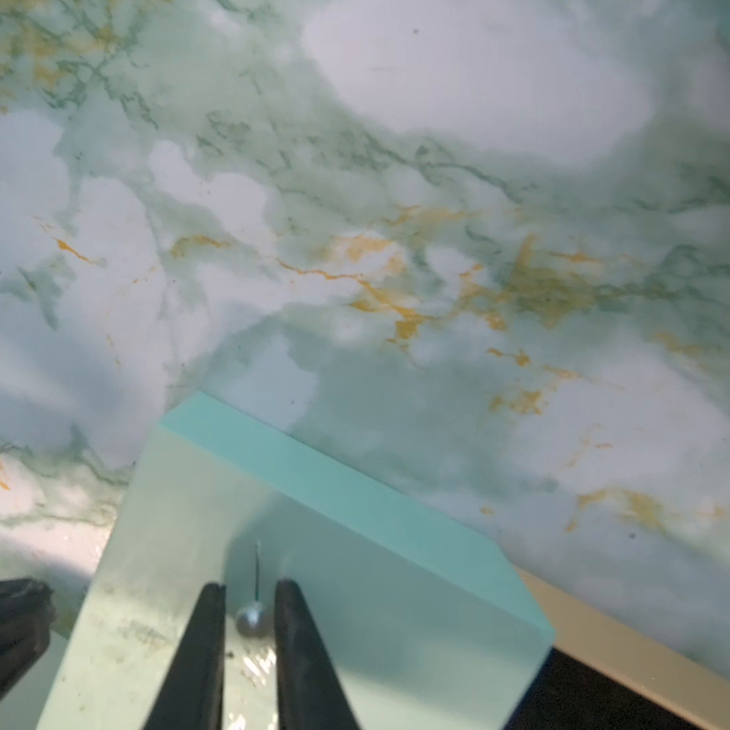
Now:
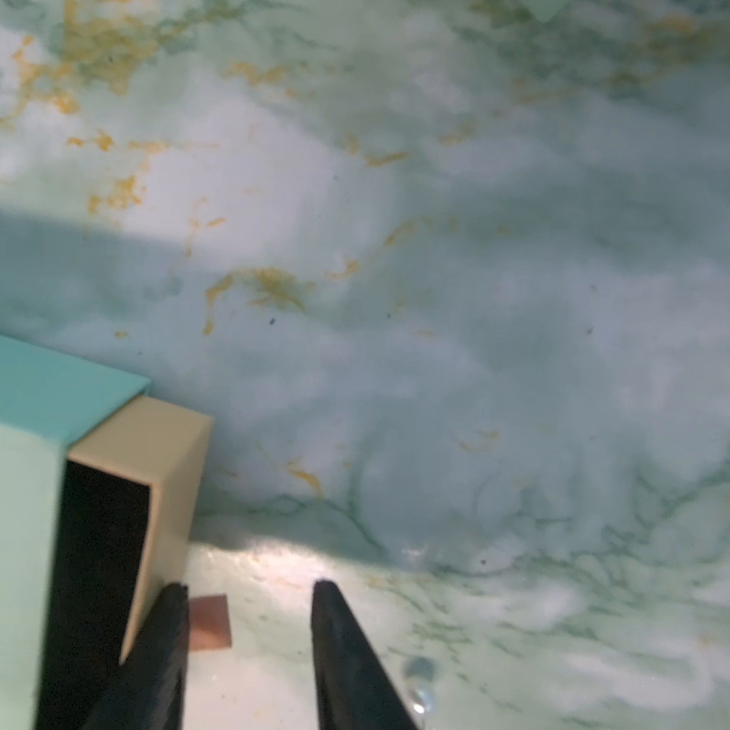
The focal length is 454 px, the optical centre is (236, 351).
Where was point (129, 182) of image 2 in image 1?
[534, 395]
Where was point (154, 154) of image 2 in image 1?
[565, 380]
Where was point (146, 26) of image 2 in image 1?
[588, 284]
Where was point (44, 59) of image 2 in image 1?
[488, 284]
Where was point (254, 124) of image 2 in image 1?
[663, 381]
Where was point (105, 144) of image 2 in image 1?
[522, 360]
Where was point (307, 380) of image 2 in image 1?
[652, 589]
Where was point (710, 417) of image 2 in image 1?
out of view
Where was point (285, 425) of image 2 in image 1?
[621, 620]
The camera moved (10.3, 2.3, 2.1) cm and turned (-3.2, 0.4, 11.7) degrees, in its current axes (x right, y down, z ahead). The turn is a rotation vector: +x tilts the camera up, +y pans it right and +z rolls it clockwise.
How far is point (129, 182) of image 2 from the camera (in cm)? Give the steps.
In image 1: (534, 395)
Lens distortion: small, but non-square pixels can throw off triangulation
Depth by eye ≈ 10.1 cm
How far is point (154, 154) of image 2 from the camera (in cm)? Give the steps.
In image 1: (565, 380)
Lens distortion: small, but non-square pixels can throw off triangulation
Depth by eye ≈ 9.9 cm
